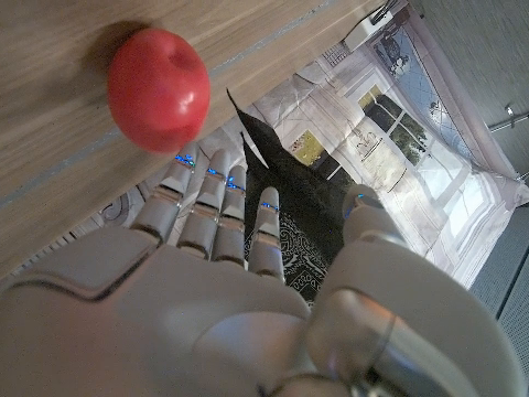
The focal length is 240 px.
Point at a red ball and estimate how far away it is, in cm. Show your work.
Pixel: (159, 88)
Edges: (122, 132), (195, 51)
Span in pixels = √((195 - 122)² + (132 - 51)²) = 109 px
Physical span ≈ 7.6 cm
Distance from the camera = focal length × physical span / span in pixels = 240 × 7.6 / 109 = 16.7 cm
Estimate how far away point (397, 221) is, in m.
0.68
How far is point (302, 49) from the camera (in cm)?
54.0
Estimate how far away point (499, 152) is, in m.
0.93
